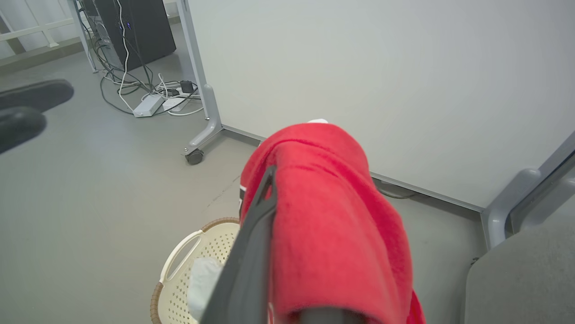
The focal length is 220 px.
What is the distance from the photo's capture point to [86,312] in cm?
47.4

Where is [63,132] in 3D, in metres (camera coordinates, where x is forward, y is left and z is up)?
(0.997, 1.055, 0.136)

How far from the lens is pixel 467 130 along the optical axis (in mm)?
484

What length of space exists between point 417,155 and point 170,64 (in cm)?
172.6

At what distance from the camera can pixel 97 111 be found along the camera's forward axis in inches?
44.73

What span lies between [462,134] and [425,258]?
0.326 metres

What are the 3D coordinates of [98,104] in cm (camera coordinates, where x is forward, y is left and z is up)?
(119.5, 104.8, 31.6)

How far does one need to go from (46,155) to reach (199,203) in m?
0.770

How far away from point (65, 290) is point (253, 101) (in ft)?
2.337

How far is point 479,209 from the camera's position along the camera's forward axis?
0.585m

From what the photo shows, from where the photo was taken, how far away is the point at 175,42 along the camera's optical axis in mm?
1967

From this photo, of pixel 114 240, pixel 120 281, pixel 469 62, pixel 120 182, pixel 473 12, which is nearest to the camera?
pixel 473 12

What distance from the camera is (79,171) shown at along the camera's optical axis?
2.649 ft

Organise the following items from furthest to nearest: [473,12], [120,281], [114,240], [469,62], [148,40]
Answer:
[148,40], [114,240], [120,281], [469,62], [473,12]

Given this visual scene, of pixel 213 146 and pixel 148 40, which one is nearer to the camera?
pixel 213 146

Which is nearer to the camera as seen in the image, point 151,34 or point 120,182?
point 120,182

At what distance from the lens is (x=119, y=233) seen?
2.034ft

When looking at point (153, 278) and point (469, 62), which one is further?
point (153, 278)

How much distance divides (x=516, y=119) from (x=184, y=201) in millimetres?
871

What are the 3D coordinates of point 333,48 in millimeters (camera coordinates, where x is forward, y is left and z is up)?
(516, -113, 264)

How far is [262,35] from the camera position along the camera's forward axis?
1.896 ft

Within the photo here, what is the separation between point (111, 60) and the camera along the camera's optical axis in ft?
4.790

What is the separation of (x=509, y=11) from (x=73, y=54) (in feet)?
9.282
